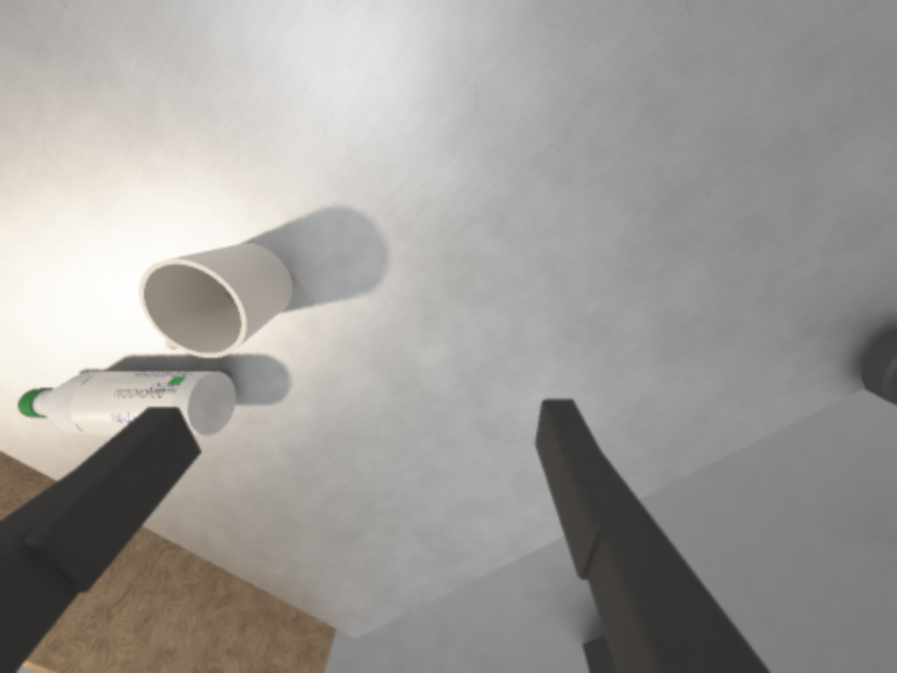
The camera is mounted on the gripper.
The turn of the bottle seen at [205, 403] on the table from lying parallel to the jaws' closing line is 1°.
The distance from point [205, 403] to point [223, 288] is 4 inches.
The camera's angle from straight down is 25°.
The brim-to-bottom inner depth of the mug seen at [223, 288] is 3 inches.
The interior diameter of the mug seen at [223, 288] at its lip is 3 inches.
